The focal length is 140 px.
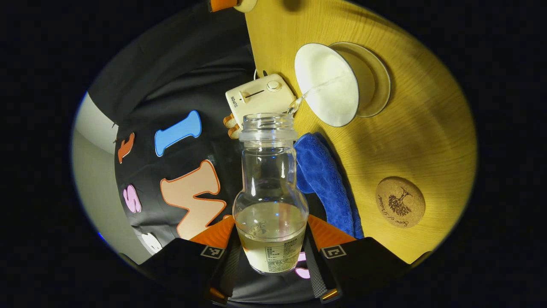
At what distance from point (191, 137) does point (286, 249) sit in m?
0.612

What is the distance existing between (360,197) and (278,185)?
9.73 inches

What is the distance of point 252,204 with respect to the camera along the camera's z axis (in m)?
0.088

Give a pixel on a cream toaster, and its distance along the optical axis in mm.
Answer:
(260,97), 314 mm

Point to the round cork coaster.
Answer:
[400, 202]

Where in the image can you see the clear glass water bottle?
(271, 192)

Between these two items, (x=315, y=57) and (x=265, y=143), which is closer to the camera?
(x=265, y=143)

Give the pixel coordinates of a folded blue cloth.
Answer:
(322, 179)

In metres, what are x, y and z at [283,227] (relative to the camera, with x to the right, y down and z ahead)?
(0.006, 0.055, 0.082)

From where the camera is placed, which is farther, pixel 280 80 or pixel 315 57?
pixel 280 80

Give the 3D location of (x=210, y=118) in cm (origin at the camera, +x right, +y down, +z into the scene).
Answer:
(-29.2, -19.8, 55.7)

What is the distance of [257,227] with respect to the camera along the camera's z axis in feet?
0.275

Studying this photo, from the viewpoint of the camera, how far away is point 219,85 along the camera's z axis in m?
0.583

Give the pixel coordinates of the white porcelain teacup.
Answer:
(327, 83)

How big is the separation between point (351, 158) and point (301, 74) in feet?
0.608

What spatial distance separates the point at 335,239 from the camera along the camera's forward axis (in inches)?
2.88

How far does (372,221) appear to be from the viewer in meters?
0.211

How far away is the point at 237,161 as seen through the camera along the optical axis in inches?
20.50

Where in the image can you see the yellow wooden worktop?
[427,141]

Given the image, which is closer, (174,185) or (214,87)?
(174,185)

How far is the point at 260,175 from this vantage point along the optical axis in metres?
0.088

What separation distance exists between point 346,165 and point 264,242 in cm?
24.1

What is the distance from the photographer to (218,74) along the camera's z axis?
1.932 ft
